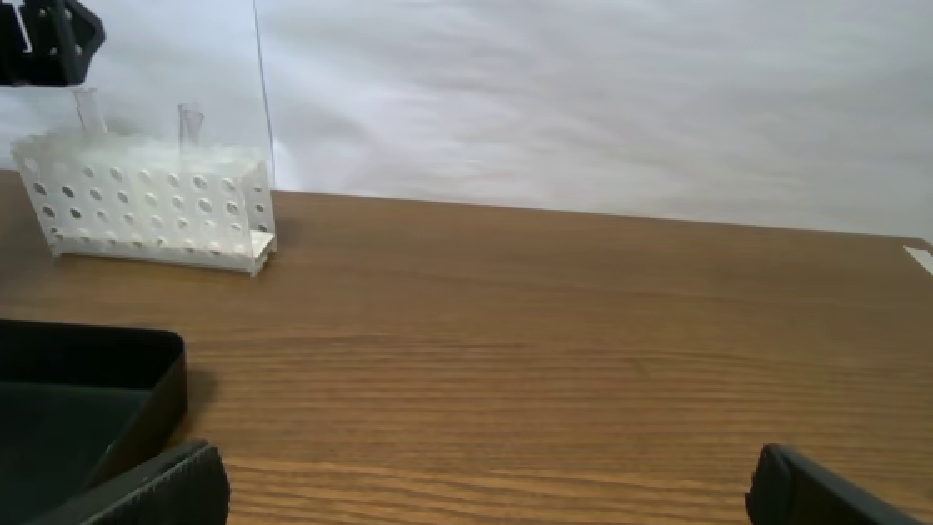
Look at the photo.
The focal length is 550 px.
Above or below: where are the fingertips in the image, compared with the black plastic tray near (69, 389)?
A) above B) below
B
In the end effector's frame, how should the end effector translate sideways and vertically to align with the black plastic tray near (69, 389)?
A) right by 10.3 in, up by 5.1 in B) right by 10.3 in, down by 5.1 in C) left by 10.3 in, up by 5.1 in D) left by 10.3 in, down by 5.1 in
D
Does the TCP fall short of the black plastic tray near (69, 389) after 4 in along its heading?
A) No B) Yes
B
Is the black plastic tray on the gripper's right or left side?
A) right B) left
B
